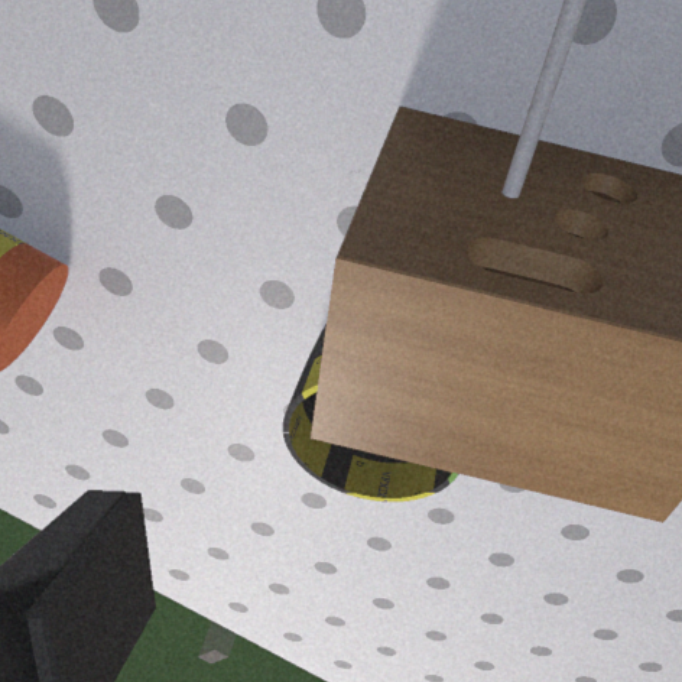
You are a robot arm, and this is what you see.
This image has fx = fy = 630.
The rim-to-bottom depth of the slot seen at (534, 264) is 0.8 centimetres.
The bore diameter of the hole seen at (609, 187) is 1.6 centimetres.
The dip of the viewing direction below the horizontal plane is 47°.
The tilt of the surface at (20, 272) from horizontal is 84°.
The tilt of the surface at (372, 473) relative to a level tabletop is 89°.
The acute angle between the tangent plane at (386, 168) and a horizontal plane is 90°.
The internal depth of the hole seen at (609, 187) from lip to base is 0.6 centimetres.
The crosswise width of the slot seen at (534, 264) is 1.3 centimetres.
